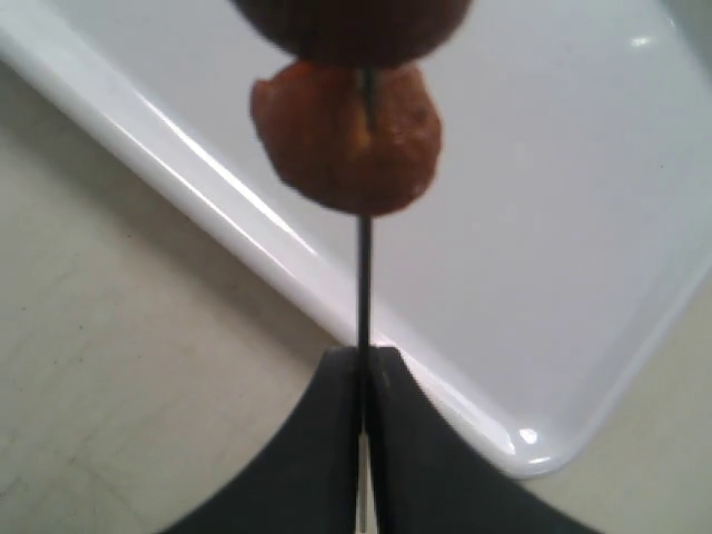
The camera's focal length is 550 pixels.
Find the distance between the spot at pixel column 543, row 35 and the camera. 19.1 cm
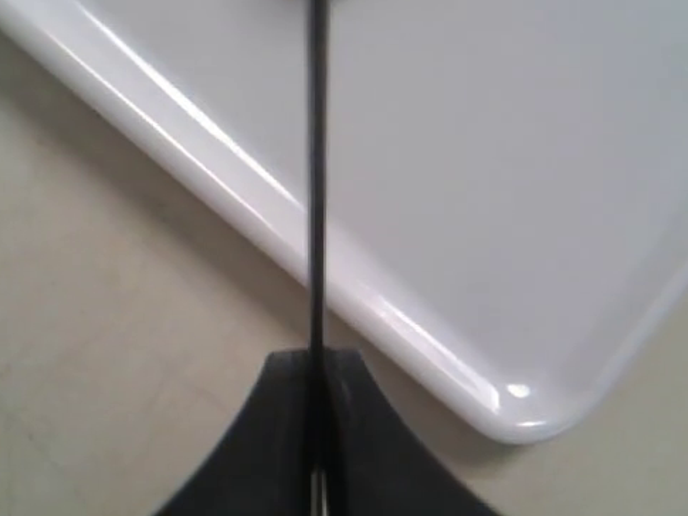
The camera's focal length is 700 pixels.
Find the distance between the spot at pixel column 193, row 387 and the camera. 19.1 cm
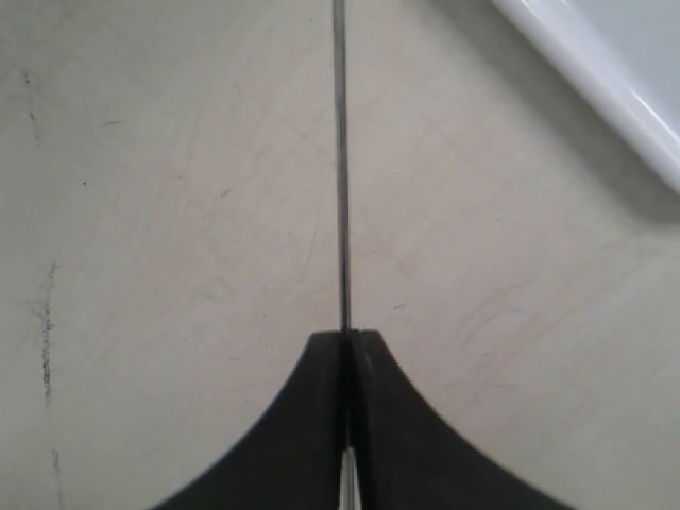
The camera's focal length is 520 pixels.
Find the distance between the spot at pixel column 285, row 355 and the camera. 21.9 cm
